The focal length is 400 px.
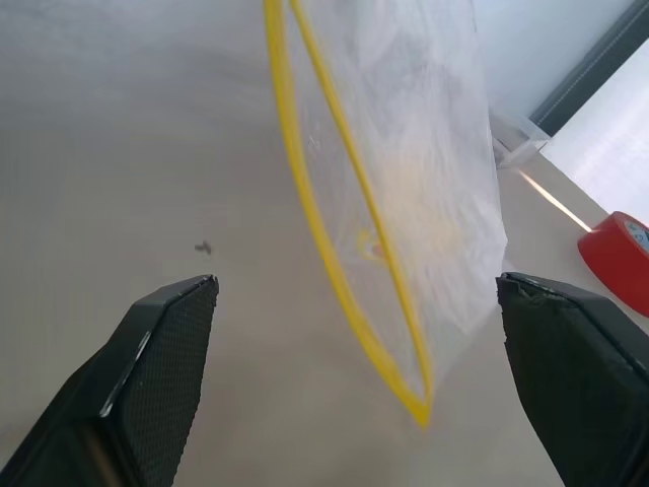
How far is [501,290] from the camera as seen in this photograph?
0.328 feet

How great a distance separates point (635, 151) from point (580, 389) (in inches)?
35.13

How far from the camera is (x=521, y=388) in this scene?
0.287 feet

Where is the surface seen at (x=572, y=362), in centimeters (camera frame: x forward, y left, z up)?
(7.0, -4.5, -2.1)

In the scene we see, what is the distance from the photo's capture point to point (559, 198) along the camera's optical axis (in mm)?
532

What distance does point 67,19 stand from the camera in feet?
0.891

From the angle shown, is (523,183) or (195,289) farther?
(523,183)

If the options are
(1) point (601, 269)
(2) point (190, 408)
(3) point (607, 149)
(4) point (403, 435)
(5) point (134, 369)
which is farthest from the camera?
(3) point (607, 149)

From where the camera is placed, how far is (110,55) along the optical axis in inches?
10.38

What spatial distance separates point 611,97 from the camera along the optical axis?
0.766 metres

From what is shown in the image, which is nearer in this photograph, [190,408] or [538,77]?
[190,408]

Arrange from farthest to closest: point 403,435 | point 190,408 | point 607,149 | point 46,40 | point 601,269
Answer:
point 607,149
point 601,269
point 46,40
point 403,435
point 190,408

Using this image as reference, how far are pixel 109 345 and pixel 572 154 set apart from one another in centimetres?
95.6

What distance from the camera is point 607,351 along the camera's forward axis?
63 mm

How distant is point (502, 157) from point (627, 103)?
1.595 feet

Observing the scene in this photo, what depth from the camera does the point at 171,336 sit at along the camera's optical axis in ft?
0.243

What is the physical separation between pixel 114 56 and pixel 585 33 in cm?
87.7

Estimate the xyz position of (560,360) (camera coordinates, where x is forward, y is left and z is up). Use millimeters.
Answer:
(73, -45, -21)

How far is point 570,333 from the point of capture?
71mm

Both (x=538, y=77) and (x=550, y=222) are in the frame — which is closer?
(x=550, y=222)

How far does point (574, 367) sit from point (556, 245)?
1.317 feet

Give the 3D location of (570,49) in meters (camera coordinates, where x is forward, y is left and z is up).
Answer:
(0.786, -0.501, 0.390)

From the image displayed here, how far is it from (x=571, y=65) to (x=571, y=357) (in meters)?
0.936
